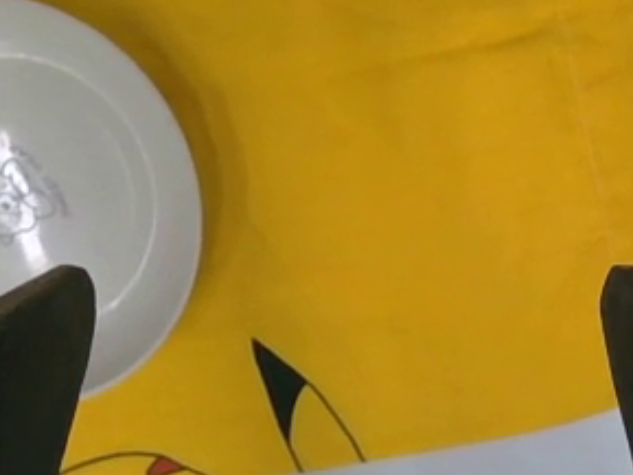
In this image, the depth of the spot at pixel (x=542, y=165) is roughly 38.8cm.
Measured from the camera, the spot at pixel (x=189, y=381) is 44.4cm away.
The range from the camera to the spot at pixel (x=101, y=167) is 41.3cm.
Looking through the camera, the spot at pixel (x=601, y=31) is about 36.7cm away.
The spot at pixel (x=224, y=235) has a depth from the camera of 41.8cm.
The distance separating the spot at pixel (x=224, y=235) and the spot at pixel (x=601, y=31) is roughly 19.9cm.
